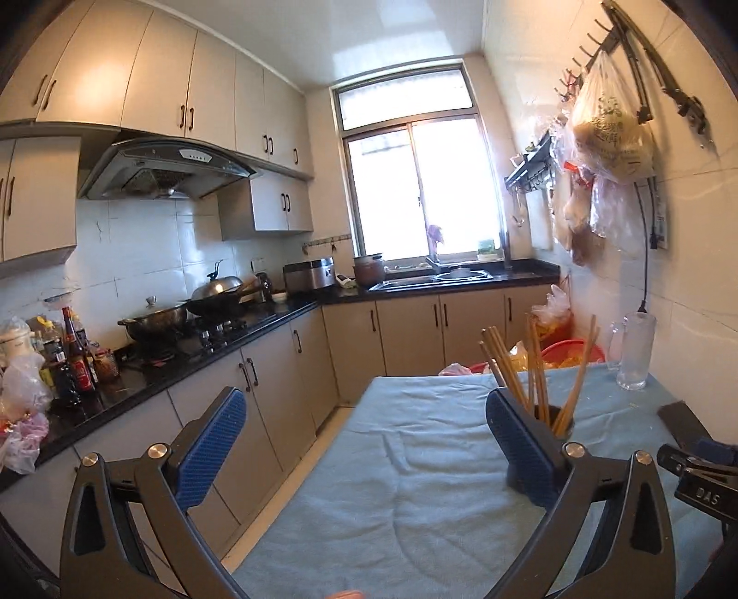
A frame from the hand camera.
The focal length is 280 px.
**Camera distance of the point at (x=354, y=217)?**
Roughly 2.19 m from the viewpoint.

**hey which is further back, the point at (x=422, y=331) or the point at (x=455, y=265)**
Probably the point at (x=455, y=265).

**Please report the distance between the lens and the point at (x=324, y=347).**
1.77 m.

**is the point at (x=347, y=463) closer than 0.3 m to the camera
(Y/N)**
N.

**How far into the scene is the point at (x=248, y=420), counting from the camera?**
Looks like 1.05 m.

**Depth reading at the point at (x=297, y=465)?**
Its depth is about 1.33 m.

